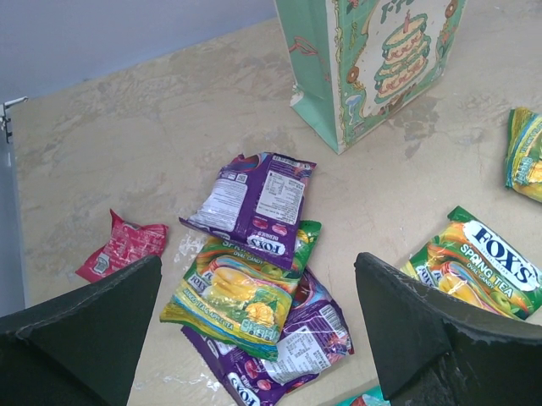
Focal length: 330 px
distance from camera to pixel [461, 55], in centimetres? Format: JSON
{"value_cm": 51.9}
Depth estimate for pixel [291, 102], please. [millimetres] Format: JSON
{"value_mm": 498}
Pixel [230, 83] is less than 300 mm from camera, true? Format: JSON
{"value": false}
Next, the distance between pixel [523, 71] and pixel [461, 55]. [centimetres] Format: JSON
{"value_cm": 9.4}
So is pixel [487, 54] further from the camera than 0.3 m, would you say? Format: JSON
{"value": true}
